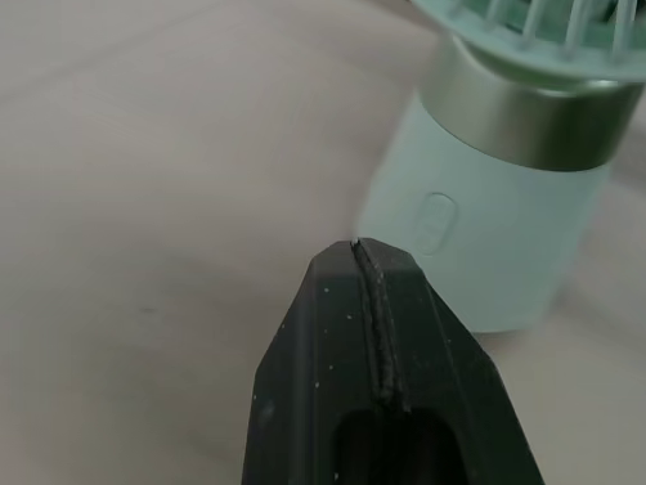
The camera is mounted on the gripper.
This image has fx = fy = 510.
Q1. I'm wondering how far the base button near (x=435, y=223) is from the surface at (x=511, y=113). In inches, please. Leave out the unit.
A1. 1.7

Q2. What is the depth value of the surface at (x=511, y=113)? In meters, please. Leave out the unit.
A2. 0.146

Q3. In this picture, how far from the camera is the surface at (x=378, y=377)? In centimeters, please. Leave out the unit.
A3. 6.2

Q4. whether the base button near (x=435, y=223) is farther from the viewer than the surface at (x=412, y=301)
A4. Yes.

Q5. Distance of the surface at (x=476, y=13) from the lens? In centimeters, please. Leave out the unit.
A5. 10.9

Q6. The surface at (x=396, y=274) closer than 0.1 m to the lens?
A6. Yes.

